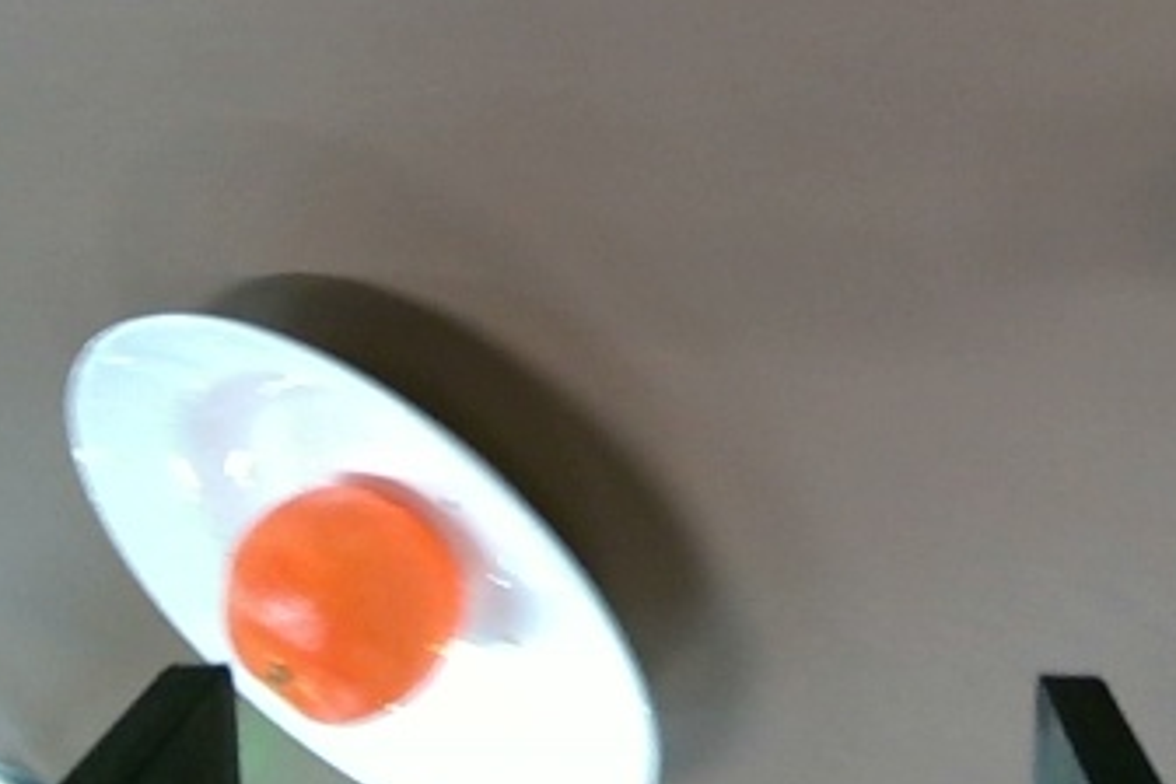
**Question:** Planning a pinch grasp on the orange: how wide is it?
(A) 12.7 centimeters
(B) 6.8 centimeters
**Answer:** (B) 6.8 centimeters

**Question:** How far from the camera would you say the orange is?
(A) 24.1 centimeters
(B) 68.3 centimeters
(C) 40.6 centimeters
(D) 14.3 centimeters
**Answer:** (C) 40.6 centimeters

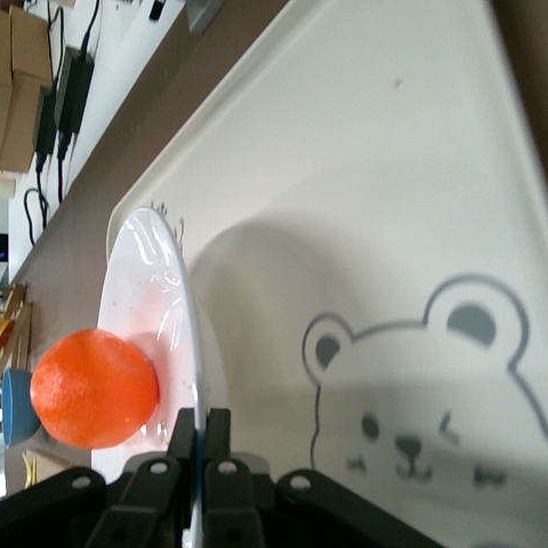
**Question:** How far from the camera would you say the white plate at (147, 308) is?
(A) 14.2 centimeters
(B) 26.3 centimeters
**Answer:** (B) 26.3 centimeters

